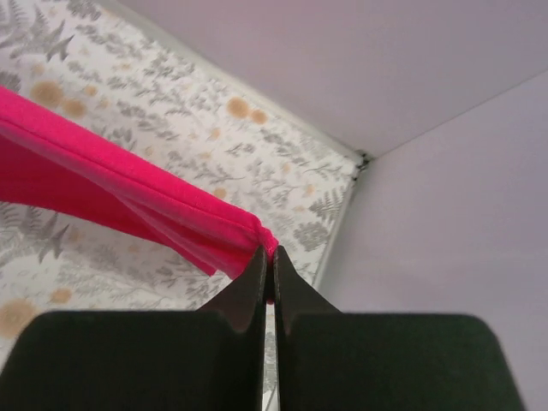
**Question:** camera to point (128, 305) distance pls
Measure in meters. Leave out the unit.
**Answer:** 0.47

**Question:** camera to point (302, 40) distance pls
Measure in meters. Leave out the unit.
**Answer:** 0.50

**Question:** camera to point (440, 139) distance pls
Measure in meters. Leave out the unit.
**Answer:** 0.52

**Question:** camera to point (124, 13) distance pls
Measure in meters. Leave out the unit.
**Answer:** 0.56

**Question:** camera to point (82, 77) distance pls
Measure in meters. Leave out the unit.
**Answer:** 0.51

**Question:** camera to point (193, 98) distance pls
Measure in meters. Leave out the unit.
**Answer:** 0.57

